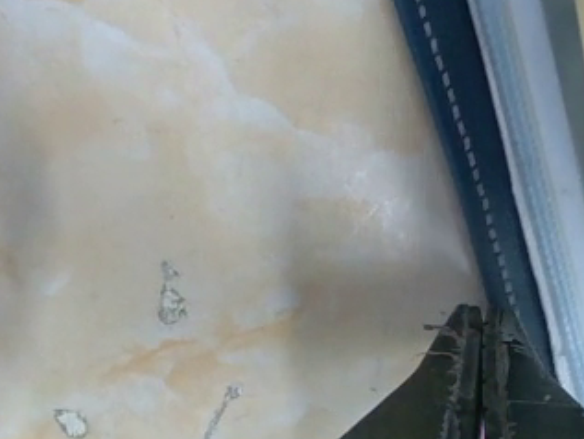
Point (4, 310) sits 0.13 m from the camera.
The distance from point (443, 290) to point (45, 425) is 0.07 m.
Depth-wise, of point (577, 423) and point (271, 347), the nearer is point (577, 423).
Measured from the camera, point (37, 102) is 0.13 m away.
